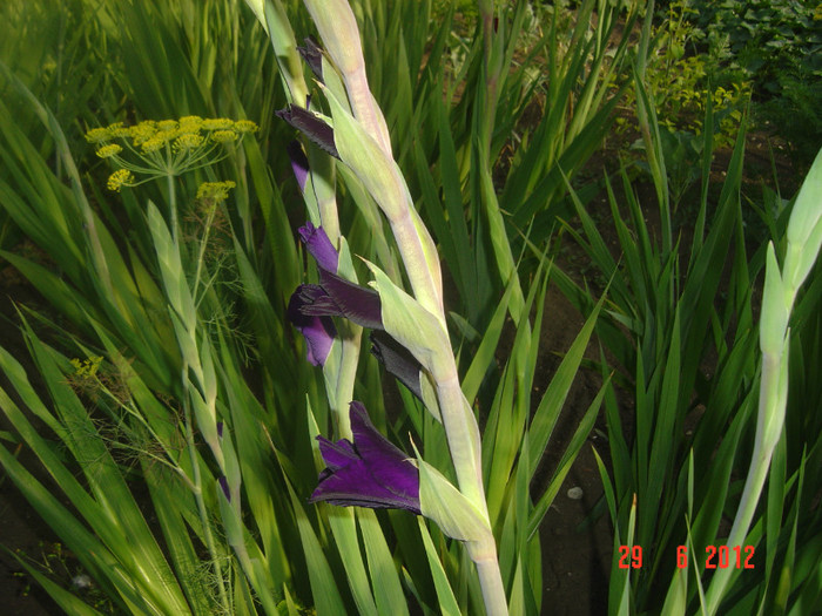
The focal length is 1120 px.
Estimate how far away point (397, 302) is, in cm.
47.8
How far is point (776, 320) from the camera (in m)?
0.468
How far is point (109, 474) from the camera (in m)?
0.876
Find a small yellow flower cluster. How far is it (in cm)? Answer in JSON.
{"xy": [166, 146], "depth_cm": 83.8}
